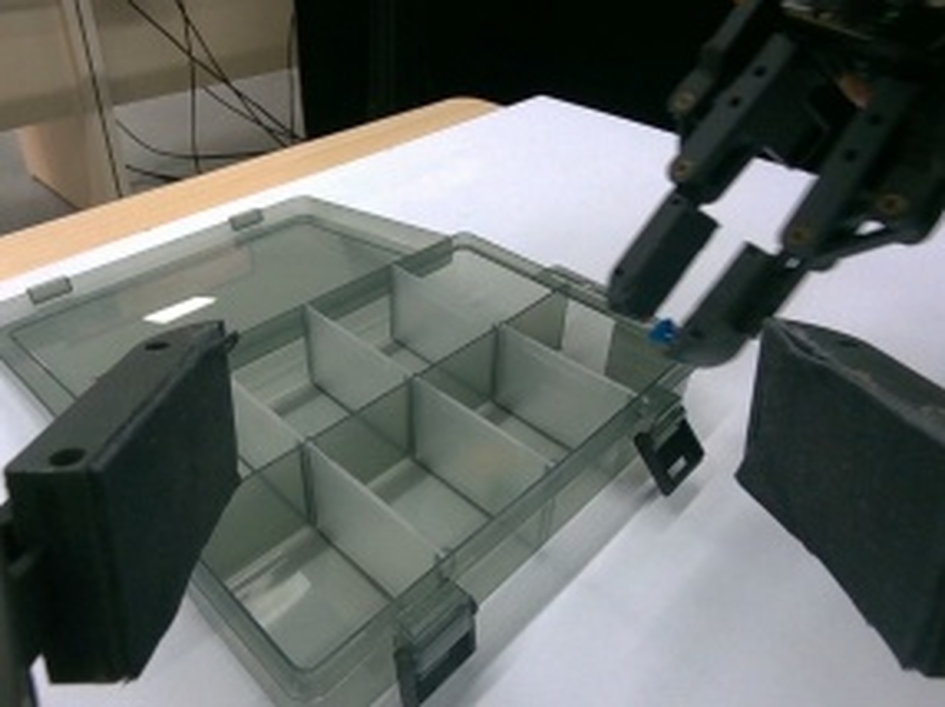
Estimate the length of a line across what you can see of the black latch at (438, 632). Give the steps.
Actual size: about 2.7 cm
Edge pixels: (396, 672), (471, 602)
Size in pixels = sqrt((471 - 396)^2 + (672 - 602)^2) = 103 px
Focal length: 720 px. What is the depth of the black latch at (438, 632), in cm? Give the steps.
Distance = focal length * actual size / size in pixels = 720 * 2.7 / 103 = 18.9 cm
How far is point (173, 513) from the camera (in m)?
0.076
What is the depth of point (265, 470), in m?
0.223
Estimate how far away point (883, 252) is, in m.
0.443
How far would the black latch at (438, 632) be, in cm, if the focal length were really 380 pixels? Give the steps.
Distance = focal length * actual size / size in pixels = 380 * 2.7 / 103 = 10.0 cm
